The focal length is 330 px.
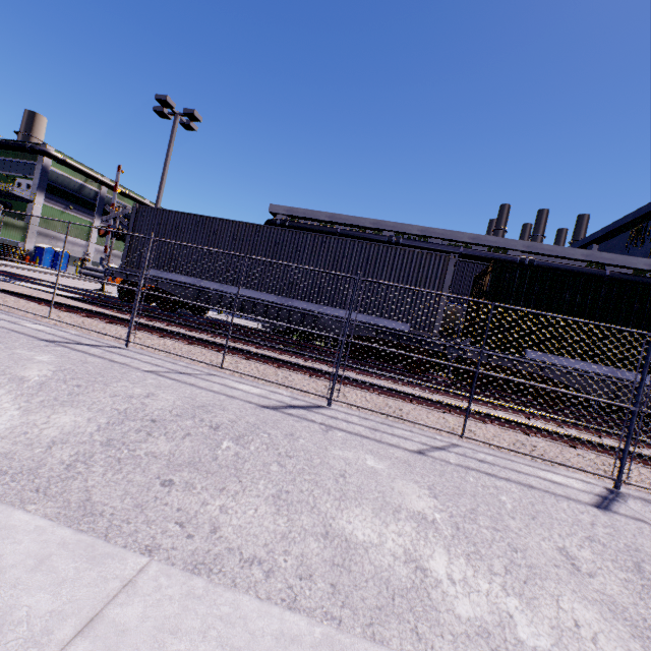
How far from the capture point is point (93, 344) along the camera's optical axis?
238 inches

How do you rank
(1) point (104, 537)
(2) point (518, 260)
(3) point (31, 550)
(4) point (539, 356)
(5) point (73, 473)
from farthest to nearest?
(2) point (518, 260), (4) point (539, 356), (5) point (73, 473), (1) point (104, 537), (3) point (31, 550)

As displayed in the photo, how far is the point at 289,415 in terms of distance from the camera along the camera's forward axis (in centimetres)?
446

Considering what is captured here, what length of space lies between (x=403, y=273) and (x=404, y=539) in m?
8.80

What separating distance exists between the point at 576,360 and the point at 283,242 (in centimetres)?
971

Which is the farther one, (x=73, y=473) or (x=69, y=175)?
(x=69, y=175)

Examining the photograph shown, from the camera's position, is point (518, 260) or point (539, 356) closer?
point (539, 356)

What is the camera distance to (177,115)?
1634cm

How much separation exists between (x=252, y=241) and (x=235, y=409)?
8.75 m

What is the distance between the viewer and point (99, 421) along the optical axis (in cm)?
336

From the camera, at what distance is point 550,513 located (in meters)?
3.46

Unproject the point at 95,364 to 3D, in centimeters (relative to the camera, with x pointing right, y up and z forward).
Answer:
(-339, -58, 479)

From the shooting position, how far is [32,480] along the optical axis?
8.20 feet

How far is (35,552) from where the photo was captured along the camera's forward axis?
4.48 feet

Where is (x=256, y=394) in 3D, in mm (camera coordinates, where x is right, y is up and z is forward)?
(-1090, -1090, 5168)

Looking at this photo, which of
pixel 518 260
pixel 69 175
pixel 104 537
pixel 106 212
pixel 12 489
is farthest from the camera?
pixel 106 212

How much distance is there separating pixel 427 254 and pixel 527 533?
851cm

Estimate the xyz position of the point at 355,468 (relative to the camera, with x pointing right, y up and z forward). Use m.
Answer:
(0.30, -1.43, 3.25)

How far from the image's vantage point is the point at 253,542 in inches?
93.4

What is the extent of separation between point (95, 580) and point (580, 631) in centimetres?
290

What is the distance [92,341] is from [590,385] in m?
12.3

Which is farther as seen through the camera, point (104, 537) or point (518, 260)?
point (518, 260)

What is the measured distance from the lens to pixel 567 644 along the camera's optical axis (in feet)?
6.72
